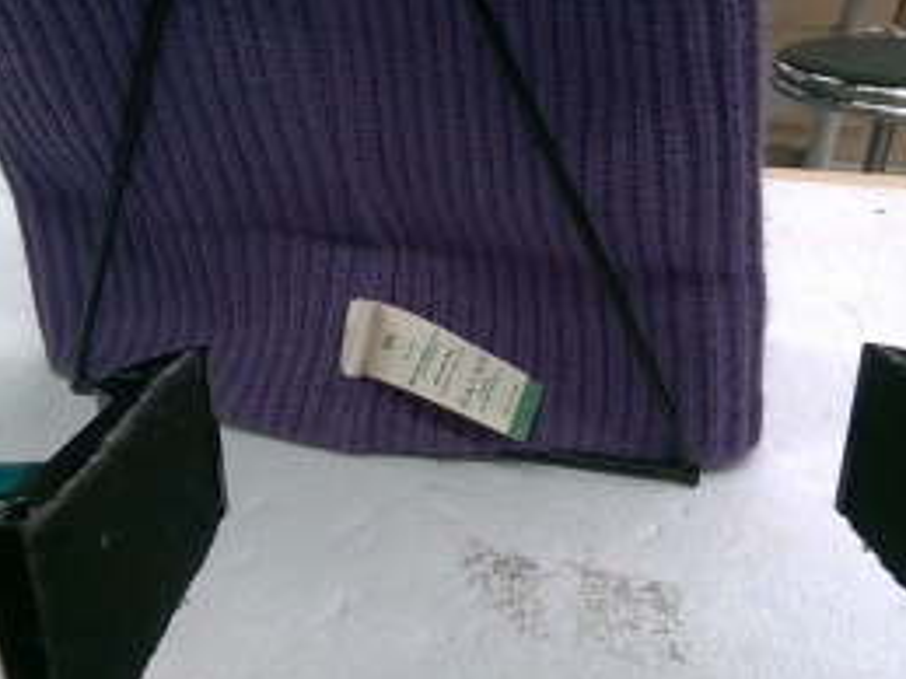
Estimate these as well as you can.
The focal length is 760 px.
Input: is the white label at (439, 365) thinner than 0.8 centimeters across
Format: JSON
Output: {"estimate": false}
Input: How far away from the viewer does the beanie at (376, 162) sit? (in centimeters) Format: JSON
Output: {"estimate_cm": 19.1}
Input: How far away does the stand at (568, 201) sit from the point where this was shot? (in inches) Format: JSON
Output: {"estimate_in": 6.7}
